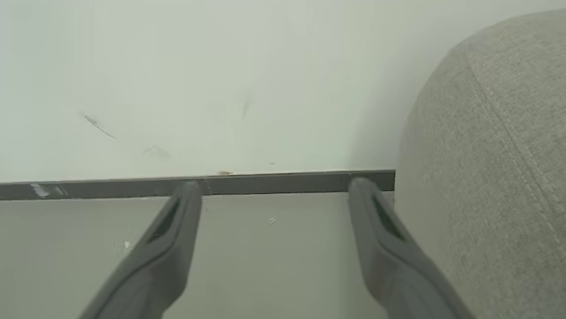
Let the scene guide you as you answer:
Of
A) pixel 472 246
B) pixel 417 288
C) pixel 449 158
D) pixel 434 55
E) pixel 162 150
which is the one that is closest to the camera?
pixel 417 288

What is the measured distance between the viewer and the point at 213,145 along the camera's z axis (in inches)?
23.05

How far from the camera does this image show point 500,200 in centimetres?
21.2

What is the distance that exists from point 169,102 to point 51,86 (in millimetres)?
178

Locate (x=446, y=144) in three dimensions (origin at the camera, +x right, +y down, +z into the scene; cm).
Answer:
(11.8, -1.0, 27.9)

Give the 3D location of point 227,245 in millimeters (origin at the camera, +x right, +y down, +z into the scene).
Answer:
(-86, 135, 576)

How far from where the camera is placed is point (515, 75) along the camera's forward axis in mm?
252

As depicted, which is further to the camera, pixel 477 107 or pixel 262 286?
pixel 262 286

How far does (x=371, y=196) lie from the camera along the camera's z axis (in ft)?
0.325

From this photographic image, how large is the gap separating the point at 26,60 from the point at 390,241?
587 millimetres

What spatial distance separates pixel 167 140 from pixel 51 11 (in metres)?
0.232

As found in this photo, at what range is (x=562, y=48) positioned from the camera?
25.0cm

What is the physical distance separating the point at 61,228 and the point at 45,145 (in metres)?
0.154

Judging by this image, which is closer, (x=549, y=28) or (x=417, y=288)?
(x=417, y=288)

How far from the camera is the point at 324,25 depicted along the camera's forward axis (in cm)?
44.5

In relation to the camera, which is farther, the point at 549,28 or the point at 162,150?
the point at 162,150

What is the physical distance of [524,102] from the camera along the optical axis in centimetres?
23.3

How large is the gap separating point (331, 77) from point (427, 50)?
11.6 cm

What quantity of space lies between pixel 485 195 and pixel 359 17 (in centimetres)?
28.1

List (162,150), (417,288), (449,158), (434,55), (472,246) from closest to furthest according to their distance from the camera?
(417,288) → (472,246) → (449,158) → (434,55) → (162,150)

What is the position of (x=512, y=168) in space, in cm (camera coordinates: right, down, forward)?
(12.6, 0.5, 21.3)

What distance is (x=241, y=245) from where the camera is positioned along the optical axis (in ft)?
1.880

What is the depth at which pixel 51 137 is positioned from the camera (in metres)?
0.598
